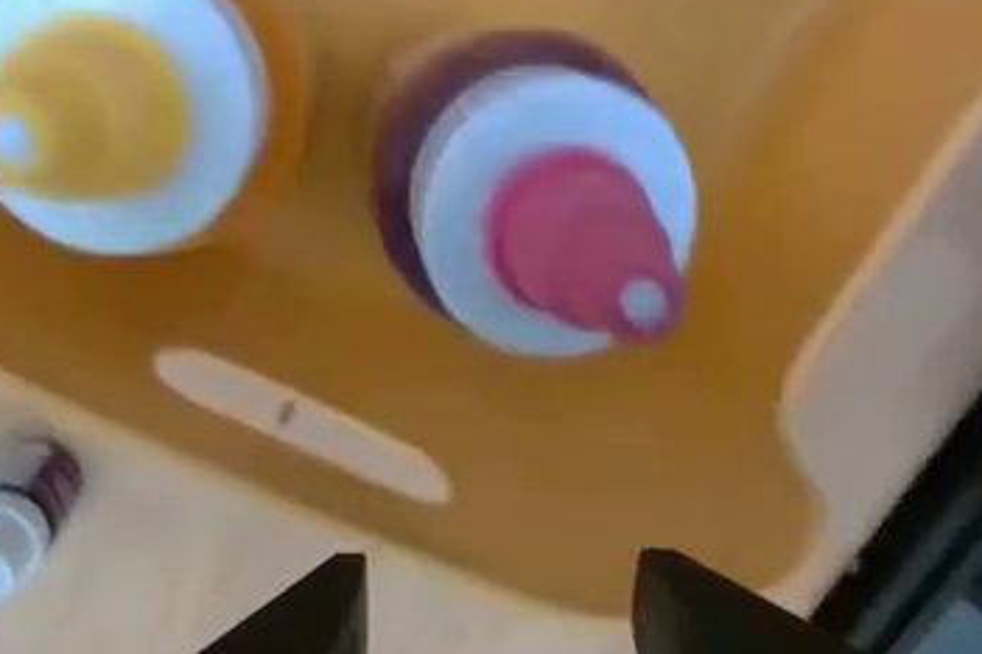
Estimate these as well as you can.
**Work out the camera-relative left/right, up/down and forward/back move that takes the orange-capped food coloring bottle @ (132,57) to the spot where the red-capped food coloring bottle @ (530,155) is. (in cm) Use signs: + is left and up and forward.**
(-4.4, -1.2, -0.4)

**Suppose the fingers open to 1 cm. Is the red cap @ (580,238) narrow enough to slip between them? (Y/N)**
N

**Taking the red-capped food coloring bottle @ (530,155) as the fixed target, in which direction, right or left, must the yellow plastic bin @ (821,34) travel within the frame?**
left

